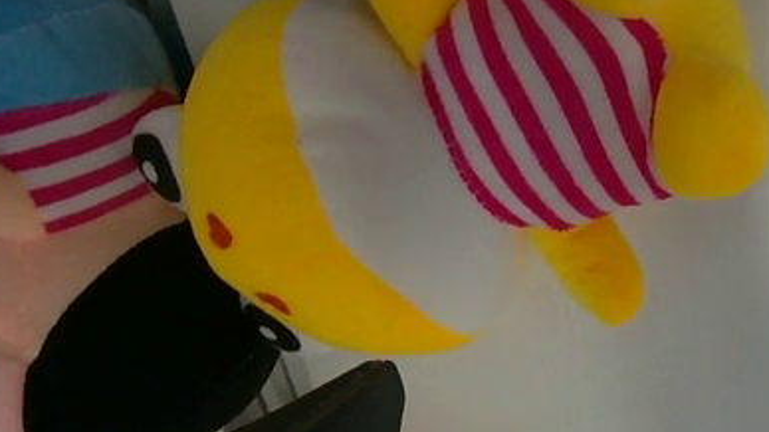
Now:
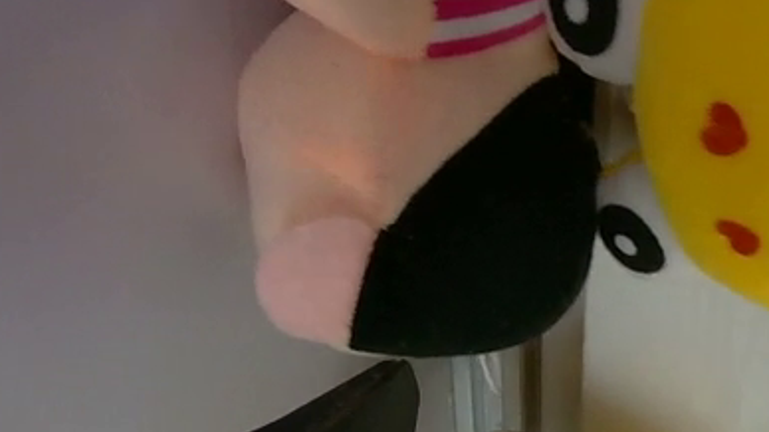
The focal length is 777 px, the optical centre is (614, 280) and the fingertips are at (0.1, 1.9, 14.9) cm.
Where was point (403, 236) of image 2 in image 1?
[48, 366]
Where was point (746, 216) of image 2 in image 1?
[263, 286]
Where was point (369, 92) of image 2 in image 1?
[6, 268]
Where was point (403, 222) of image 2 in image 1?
[44, 355]
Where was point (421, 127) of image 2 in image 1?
[48, 283]
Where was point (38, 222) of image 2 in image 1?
out of view
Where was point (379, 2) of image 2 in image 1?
out of view
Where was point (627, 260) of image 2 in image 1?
[278, 344]
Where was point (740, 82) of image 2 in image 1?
[214, 196]
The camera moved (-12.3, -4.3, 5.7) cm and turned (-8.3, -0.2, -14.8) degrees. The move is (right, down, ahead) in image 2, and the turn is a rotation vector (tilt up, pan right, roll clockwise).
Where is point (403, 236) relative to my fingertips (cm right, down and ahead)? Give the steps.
In image 1: (48, 366)
Lens distortion: small
Corrected for the turn = (48, 366) rotated by (8.3, 0.2, 14.8) degrees = (59, 106)
Shift in x = 59 - 403 = -344 px
Pixels from centre = 59 - 614 = -555 px
Depth = (focal length * move right - pixels from centre * move ahead) / shift = (777 * (-12.3) - (-555) * 5.7) / (-344) = (-9557.1 - (-3163.5)) / (-344) = -6393.6 / (-344) = 18.6 cm
Right of the camera = (x - centre x) * depth / focal length = (403 - 614) * 18.6 / 777 = -5.1 cm
Down from the camera = (y - centre y) * depth / focal length = (236 - 280) * 18.6 / 777 = -1.1 cm
From the fingertips = (right, down, depth) - fingertips = (-5.1, -1.1, 18.6) - (0.1, 1.9, 14.9) = (-5.2, -3.0, 3.7) cm
If I closed now, would that point be between the fingertips? no
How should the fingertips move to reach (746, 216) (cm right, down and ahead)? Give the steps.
In image 1: (263, 286)
Lens distortion: small
Corrected for the turn = (263, 286) rotated by (8.3, 0.2, 14.8) degrees = (285, 83)
Shift in x = 285 - 746 = -461 px
Pixels from centre = 285 - 614 = -329 px
Depth = (focal length * move right - pixels from centre * move ahead) / shift = (777 * (-12.3) - (-329) * 5.7) / (-461) = (-9557.1 - (-1875.3)) / (-461) = -7681.8 / (-461) = 16.7 cm
Right of the camera = (x - centre x) * depth / focal length = (746 - 614) * 16.7 / 777 = 2.8 cm
Down from the camera = (y - centre y) * depth / focal length = (216 - 280) * 16.7 / 777 = -1.4 cm
From the fingertips = (right, down, depth) - fingertips = (2.8, -1.4, 16.7) - (0.1, 1.9, 14.9) = (2.7, -3.3, 1.8) cm
If I closed now, would that point be between the fingertips? no
